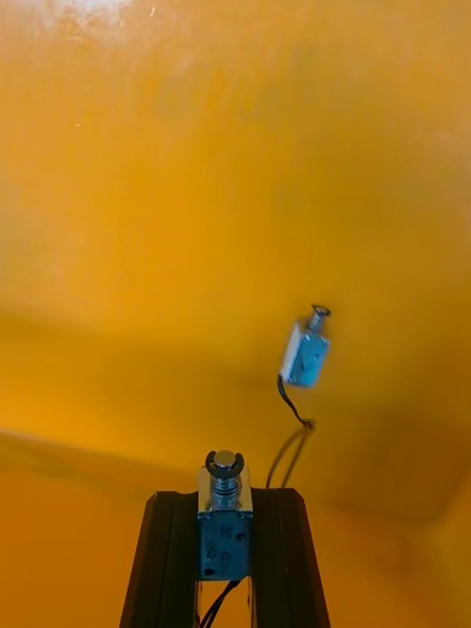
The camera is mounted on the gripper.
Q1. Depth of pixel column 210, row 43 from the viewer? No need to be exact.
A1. Estimated at 121 millimetres.

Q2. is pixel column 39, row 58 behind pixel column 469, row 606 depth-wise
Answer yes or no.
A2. No

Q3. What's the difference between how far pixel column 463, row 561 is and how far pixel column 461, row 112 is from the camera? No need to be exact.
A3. 64 millimetres farther.

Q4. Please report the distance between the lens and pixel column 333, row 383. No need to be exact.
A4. The camera is 176 millimetres from pixel column 333, row 383.

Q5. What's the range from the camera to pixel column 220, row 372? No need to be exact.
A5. About 171 millimetres.

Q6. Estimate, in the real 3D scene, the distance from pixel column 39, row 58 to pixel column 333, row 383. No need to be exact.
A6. About 138 millimetres apart.

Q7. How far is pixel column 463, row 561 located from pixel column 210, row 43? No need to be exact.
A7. Roughly 208 millimetres.

